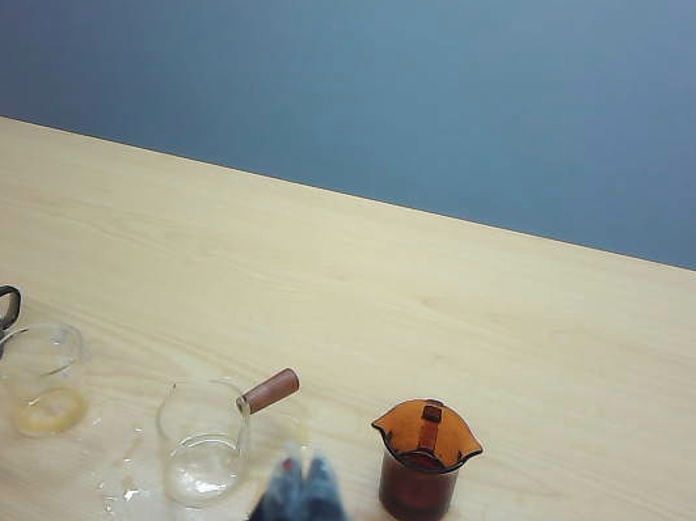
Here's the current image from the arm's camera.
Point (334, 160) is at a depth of 39.7 inches.
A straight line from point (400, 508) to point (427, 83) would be 26.4 inches long.
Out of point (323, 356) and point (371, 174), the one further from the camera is point (371, 174).
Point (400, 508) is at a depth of 15.7 inches.
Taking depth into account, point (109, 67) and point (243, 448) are 31.9 inches apart.
